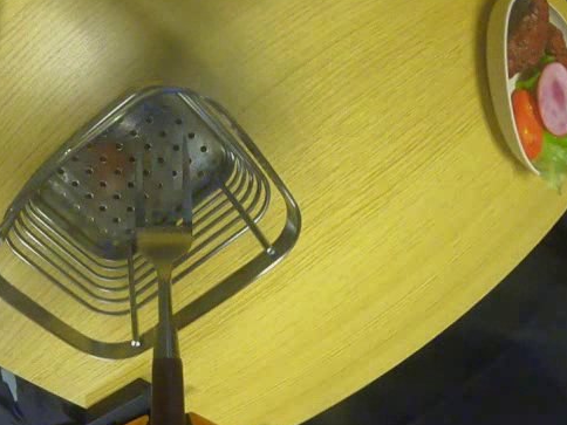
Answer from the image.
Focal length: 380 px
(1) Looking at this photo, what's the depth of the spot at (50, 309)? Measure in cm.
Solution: 21.9 centimetres
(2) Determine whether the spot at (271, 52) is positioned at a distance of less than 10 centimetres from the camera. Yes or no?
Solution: no
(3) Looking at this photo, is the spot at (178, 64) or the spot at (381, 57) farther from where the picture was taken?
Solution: the spot at (381, 57)
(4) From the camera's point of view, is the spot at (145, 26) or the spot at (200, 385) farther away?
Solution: the spot at (200, 385)
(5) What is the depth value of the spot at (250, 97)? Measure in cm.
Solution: 21.1 centimetres
